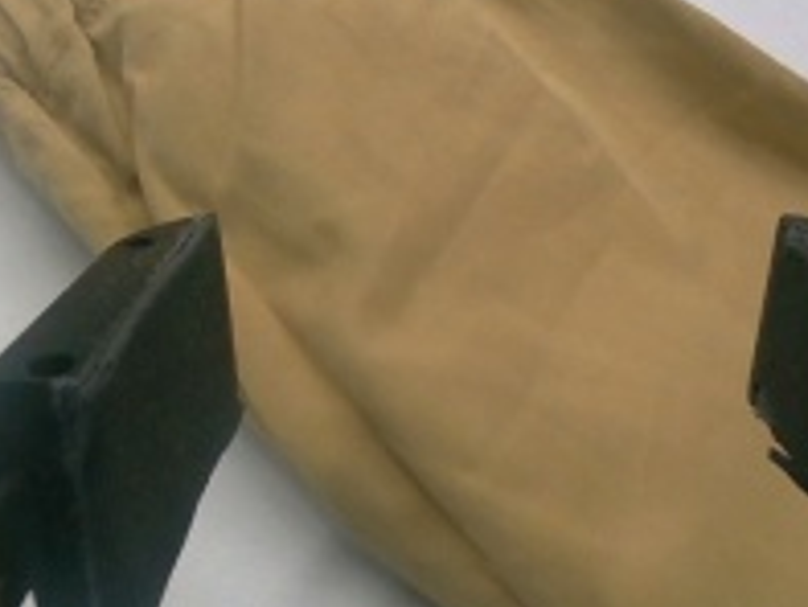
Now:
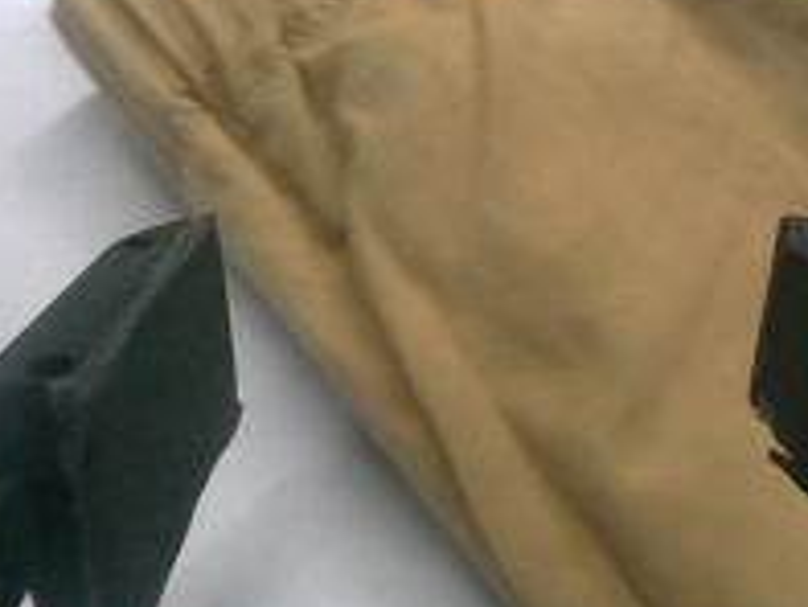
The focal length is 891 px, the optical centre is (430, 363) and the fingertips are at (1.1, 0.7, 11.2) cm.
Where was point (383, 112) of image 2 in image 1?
[155, 69]
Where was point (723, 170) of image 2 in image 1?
[482, 100]
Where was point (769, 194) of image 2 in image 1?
[532, 121]
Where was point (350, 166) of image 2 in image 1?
[134, 118]
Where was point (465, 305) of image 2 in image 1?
[236, 224]
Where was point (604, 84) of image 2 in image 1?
[356, 30]
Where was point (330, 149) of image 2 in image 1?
[122, 108]
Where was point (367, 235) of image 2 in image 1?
[151, 175]
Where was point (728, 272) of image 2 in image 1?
[486, 184]
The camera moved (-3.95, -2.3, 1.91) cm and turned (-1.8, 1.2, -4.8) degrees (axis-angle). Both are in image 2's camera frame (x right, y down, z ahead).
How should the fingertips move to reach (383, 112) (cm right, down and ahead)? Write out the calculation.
In image 1: (155, 69)
Lens distortion: small
Corrected for the turn = (155, 69) rotated by (1.8, -1.2, 4.8) degrees = (158, 12)
Parallax in x = 158 - 383 = -225 px
Pixels from centre = 158 - 430 = -272 px
Depth = (focal length * move right - pixels from centre * move ahead) / parallax = (891 * (-3.95) - (-272) * 1.91) / (-225) = (-3519.45 - (-519.52)) / (-225) = -2999.93 / (-225) = 13.3 cm
Right of the camera = (x - centre x) * depth / focal length = (383 - 430) * 13.3 / 891 = -0.7 cm
Down from the camera = (y - centre y) * depth / focal length = (112 - 363) * 13.3 / 891 = -3.7 cm
Offset = (right, down, depth) - fingertips = (-0.7, -3.7, 13.3) - (1.1, 0.7, 11.2) = (-1.8, -4.4, 2.1) cm
Would closing now pinch that exact spot? no
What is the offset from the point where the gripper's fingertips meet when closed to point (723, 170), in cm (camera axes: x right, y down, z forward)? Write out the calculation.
In image 1: (482, 100)
Lens distortion: small
Corrected for the turn = (482, 100) rotated by (1.8, -1.2, 4.8) degrees = (487, 74)
Parallax in x = 487 - 723 = -236 px
Pixels from centre = 487 - 430 = 57 px
Depth = (focal length * move right - pixels from centre * move ahead) / parallax = (891 * (-3.95) - 57 * 1.91) / (-236) = (-3519.45 - 108.87) / (-236) = -3628.32 / (-236) = 15.4 cm
Right of the camera = (x - centre x) * depth / focal length = (723 - 430) * 15.4 / 891 = 5.1 cm
Down from the camera = (y - centre y) * depth / focal length = (170 - 363) * 15.4 / 891 = -3.3 cm
Offset = (right, down, depth) - fingertips = (5.1, -3.3, 15.4) - (1.1, 0.7, 11.2) = (4.0, -4.0, 4.2) cm
Would closing now pinch that exact spot? no
